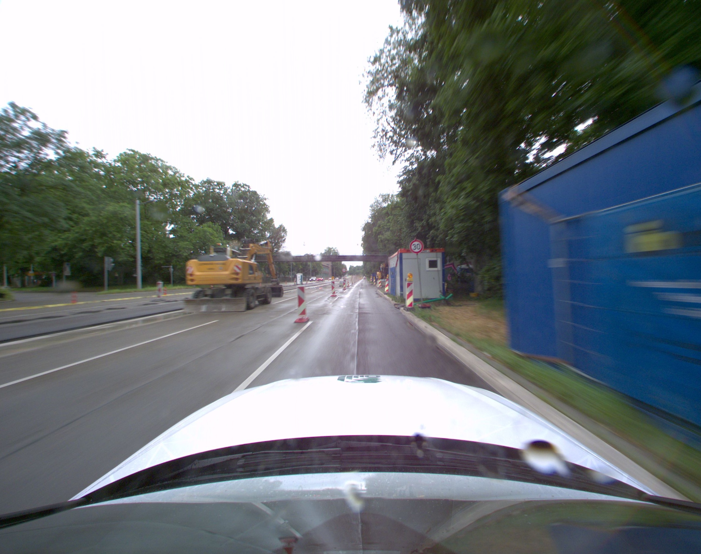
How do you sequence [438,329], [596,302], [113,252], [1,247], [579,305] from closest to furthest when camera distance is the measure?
[596,302] → [579,305] → [438,329] → [1,247] → [113,252]

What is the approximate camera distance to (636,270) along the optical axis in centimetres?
237

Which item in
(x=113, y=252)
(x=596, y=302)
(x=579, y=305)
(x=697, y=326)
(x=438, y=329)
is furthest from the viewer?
(x=113, y=252)

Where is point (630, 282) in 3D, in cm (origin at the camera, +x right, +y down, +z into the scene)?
(255, 6, 243)

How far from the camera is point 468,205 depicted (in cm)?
776

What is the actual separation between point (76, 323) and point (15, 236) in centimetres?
2136

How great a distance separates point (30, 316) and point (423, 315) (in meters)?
15.8

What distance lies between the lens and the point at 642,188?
7.65 feet

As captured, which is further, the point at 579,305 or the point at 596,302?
the point at 579,305

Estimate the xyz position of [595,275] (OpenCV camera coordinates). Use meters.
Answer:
(2.56, 0.00, 2.79)

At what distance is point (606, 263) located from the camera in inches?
105

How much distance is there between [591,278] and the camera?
282 centimetres

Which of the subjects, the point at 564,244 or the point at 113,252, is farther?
the point at 113,252

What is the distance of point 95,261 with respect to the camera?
39.6 metres

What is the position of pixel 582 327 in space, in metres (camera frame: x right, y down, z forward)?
(2.64, 0.60, 3.06)

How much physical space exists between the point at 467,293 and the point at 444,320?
902cm

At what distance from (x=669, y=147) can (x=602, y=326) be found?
1.66m

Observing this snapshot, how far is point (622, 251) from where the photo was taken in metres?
2.49

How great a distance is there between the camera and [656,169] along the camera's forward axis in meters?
2.22

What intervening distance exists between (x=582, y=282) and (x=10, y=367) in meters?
8.83

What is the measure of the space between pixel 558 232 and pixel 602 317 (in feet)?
3.76

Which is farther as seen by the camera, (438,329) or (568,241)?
(438,329)

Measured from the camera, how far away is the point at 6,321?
947cm
